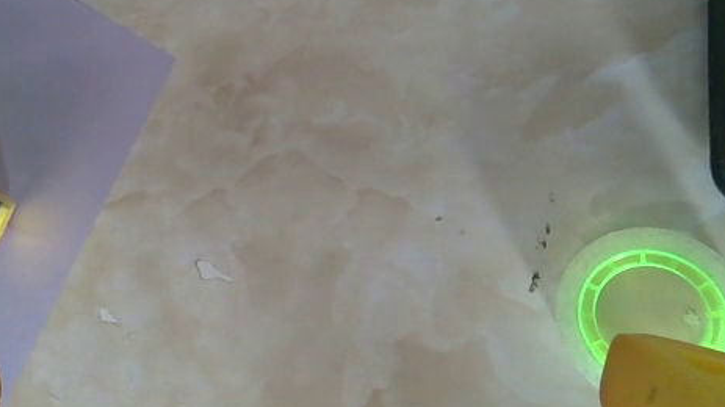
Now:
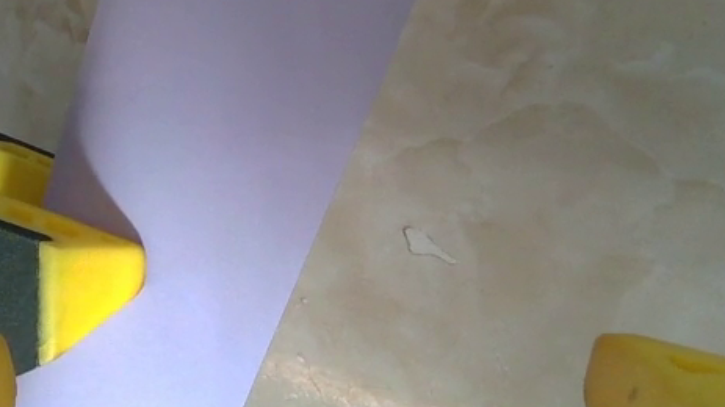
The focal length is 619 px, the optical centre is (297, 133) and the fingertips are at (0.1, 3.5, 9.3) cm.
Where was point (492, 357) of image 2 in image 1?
[263, 346]
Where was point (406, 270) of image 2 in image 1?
[200, 293]
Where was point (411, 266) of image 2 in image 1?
[203, 290]
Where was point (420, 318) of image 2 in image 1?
[214, 329]
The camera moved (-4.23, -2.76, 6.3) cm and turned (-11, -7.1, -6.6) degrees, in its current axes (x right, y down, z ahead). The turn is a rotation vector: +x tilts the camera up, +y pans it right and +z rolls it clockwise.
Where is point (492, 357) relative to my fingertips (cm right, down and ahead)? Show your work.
Match in image 1: (263, 346)
Lens distortion: small
Corrected for the turn = (263, 346) rotated by (11, 7.1, 6.6) degrees = (323, 219)
Disparity in x = 323 - 492 = -169 px
Pixels from centre = 323 - 297 = 26 px
Depth = (focal length · move right - pixels from centre · move ahead) / disparity = (619 · (-4.23) - 26 · 6.3) / (-169) = (-2618.37 - 163.8) / (-169) = -2782.17 / (-169) = 16.5 cm
Right of the camera = (x - centre x) · depth / focal length = (492 - 297) · 16.5 / 619 = 5.2 cm
Down from the camera = (y - centre y) · depth / focal length = (357 - 133) · 16.5 / 619 = 6.0 cm
Offset = (right, down, depth) - fingertips = (5.2, 6.0, 16.5) - (0.1, 3.5, 9.3) = (5.1, 2.5, 7.2) cm
Between the fingers? no
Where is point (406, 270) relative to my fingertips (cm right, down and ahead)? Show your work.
Match in image 1: (200, 293)
Lens distortion: small
Corrected for the turn = (200, 293) rotated by (11, 7.1, 6.6) degrees = (269, 162)
Disparity in x = 269 - 406 = -137 px
Pixels from centre = 269 - 297 = -28 px
Depth = (focal length · move right - pixels from centre · move ahead) / disparity = (619 · (-4.23) - (-28) · 6.3) / (-137) = (-2618.37 - (-176.4)) / (-137) = -2441.97 / (-137) = 17.8 cm
Right of the camera = (x - centre x) · depth / focal length = (406 - 297) · 17.8 / 619 = 3.1 cm
Down from the camera = (y - centre y) · depth / focal length = (270 - 133) · 17.8 / 619 = 3.9 cm
Offset = (right, down, depth) - fingertips = (3.1, 3.9, 17.8) - (0.1, 3.5, 9.3) = (3.0, 0.4, 8.5) cm
Between the fingers? no
